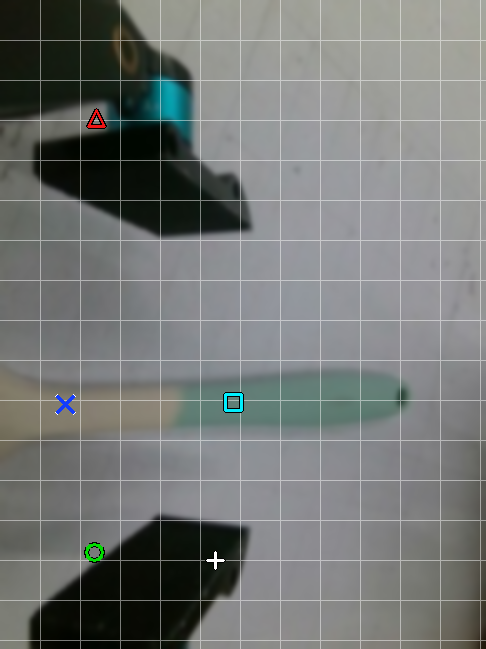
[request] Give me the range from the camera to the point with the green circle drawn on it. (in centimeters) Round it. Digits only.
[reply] 11
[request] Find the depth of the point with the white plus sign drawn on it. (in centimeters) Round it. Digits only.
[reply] 8
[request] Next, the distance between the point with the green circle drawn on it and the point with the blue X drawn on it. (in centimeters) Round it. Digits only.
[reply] 4
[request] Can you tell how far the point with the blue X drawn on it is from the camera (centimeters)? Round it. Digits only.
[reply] 10
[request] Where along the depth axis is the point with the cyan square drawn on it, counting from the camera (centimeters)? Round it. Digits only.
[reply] 13
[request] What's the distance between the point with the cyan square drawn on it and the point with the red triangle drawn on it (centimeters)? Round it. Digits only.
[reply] 8
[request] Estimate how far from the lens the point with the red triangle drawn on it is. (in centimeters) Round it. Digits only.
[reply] 9
